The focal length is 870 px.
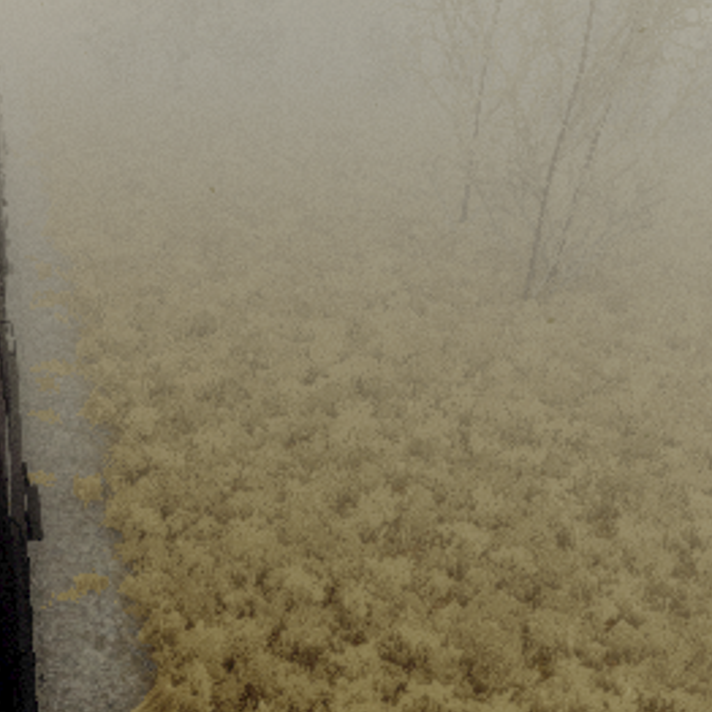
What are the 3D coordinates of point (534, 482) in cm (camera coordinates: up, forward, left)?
(-186, 1296, -242)

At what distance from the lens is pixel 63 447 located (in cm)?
1230

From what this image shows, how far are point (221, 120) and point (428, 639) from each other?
31.1 m

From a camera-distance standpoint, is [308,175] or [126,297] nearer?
[126,297]

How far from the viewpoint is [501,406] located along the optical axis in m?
14.9

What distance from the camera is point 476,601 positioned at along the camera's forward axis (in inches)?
411

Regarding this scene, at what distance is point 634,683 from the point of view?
30.4 ft

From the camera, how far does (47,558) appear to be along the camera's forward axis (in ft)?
32.1

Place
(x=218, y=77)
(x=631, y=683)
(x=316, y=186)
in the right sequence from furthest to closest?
(x=218, y=77) → (x=316, y=186) → (x=631, y=683)

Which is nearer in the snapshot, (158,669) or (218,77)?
(158,669)

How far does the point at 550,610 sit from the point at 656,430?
18.1 feet

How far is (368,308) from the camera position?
19.9 metres

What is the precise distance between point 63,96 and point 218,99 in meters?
7.62

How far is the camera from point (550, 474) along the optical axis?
527 inches

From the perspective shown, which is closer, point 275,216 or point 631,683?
point 631,683

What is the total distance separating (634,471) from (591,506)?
0.77 meters

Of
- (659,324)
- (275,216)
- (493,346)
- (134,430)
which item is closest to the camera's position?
(134,430)

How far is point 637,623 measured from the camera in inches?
419

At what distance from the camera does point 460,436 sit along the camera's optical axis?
14.2 meters

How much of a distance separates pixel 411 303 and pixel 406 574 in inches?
375
